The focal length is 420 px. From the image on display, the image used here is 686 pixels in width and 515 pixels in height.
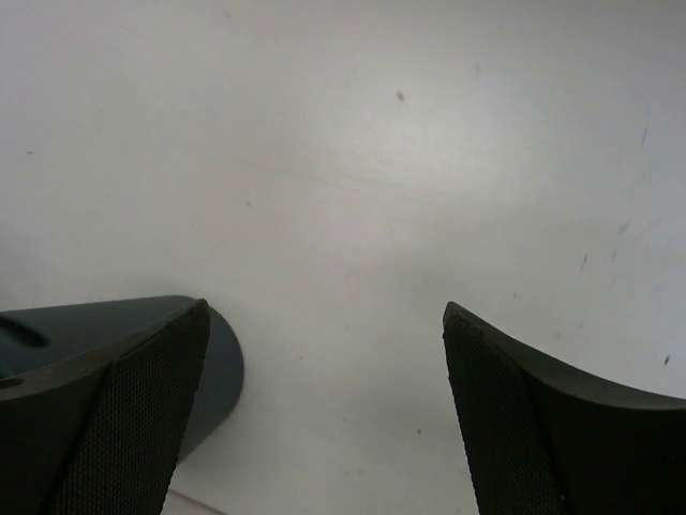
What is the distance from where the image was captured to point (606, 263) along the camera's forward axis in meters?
0.366

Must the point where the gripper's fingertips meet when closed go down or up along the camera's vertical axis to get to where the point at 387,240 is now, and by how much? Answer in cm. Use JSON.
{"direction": "up", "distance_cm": 3.9}

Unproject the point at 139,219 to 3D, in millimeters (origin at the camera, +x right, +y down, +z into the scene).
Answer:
(-231, -51, 474)

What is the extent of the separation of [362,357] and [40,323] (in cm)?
27.0

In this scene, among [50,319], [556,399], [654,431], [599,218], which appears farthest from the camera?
[599,218]

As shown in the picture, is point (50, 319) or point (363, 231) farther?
point (363, 231)

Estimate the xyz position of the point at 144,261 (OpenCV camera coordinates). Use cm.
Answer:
(-22.7, -0.3, 47.6)

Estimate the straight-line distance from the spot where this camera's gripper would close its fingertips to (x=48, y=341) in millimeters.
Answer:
202

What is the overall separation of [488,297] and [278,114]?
0.905 feet

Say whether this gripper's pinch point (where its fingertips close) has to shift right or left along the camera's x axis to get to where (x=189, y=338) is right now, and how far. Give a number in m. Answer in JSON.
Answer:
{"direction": "left", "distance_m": 0.042}

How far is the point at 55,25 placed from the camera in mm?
486

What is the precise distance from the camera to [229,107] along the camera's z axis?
440 mm

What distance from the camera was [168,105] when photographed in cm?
45.7

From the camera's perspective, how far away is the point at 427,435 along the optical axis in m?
0.410

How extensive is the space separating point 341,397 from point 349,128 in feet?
0.885

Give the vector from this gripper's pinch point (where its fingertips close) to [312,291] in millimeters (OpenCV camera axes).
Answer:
(-25, 11, 281)

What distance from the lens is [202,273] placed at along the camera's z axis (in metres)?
0.459

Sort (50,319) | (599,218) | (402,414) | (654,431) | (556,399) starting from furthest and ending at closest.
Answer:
(402,414)
(599,218)
(50,319)
(556,399)
(654,431)

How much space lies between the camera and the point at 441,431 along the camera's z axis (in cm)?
40.7

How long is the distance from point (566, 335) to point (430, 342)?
0.122 metres

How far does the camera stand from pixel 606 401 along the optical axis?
6.3 cm

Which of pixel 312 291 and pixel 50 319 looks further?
pixel 312 291

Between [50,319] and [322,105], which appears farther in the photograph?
[322,105]

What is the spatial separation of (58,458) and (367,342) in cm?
35.8

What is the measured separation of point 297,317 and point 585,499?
382 mm

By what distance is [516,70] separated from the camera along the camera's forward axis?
37.4 centimetres

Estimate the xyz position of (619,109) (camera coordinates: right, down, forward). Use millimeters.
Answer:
(237, -132, 357)
